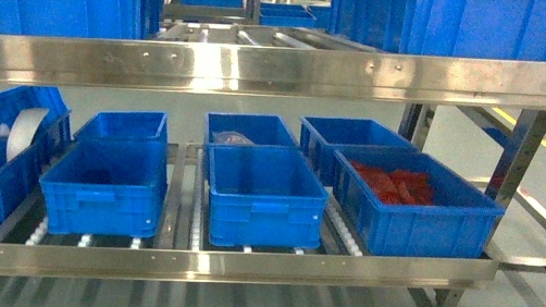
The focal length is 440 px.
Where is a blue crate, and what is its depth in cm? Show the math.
Pixel: (448, 229)
Edge pixels: (338, 201), (499, 205)
Span in the image = √((499 − 338)² + (205 − 201)²) = 161 px
Real span ≈ 46.1 cm
Depth = focal length × real span / span in the image = 440 × 46.1 / 161 = 126.0 cm
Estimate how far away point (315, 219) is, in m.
1.21
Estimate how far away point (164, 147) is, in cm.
156.2
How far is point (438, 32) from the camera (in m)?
0.89
